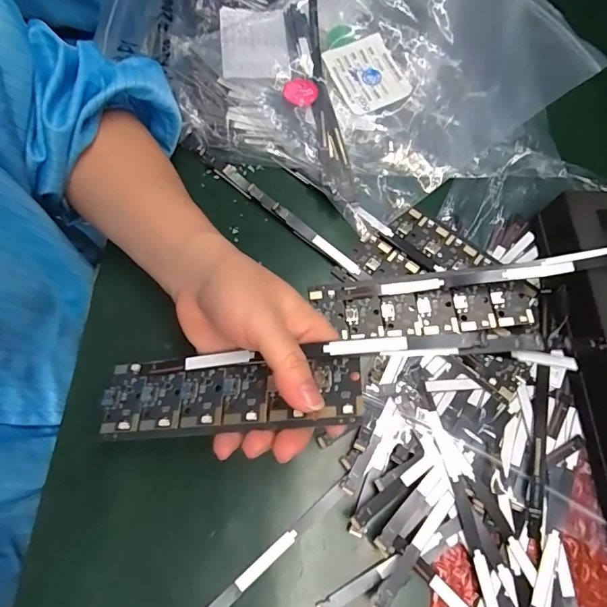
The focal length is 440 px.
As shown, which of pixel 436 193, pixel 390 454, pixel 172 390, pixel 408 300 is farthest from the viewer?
pixel 436 193

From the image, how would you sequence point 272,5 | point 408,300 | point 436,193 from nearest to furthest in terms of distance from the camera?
point 408,300 → point 436,193 → point 272,5

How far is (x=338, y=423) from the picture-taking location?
19.0 cm

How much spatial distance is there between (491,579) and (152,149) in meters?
0.30

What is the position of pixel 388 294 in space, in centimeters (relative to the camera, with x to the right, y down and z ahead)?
(5.3, -0.6, 27.3)

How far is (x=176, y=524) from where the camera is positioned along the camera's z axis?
23.3 cm

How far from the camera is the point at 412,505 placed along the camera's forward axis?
0.23 metres

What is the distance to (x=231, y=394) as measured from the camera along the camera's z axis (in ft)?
0.69

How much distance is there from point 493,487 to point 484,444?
22 millimetres

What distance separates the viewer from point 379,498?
0.744 ft

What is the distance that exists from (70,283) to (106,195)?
6.5 centimetres

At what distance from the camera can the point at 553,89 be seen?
336mm

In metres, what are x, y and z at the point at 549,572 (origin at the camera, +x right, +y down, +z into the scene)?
(0.127, 0.139, 0.226)

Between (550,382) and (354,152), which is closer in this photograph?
(550,382)

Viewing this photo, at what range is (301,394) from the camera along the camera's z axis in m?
0.18

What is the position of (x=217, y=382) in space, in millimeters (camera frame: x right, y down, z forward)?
(-43, 39, 216)

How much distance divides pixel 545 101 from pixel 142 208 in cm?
30.8

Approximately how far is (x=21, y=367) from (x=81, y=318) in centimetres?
5.2

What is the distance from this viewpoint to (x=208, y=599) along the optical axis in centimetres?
21.9

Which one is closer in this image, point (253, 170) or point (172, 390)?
point (172, 390)

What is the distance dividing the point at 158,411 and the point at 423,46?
0.32 meters

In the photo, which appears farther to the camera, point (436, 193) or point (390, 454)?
point (436, 193)

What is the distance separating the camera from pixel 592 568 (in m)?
0.23
